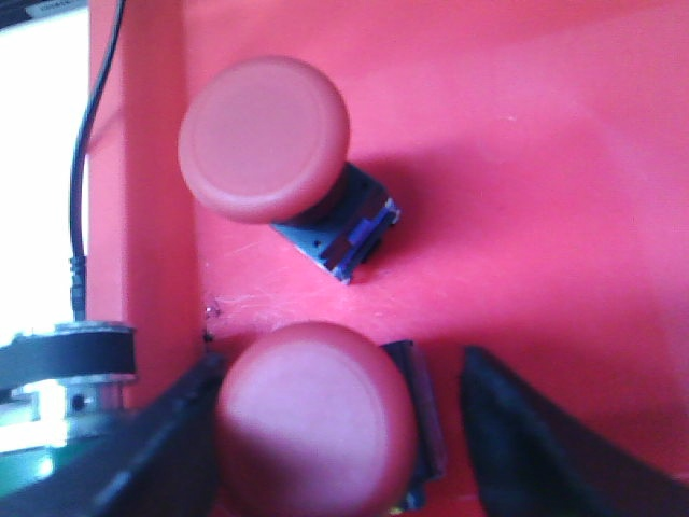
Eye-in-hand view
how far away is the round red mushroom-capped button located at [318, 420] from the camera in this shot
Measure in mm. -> 87 mm.
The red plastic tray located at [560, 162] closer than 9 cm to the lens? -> No.
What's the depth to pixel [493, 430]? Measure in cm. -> 8.1 cm.
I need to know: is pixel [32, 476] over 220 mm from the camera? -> No.
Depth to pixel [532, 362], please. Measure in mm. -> 163 mm.
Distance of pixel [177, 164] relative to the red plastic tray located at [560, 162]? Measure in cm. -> 13.6 cm.
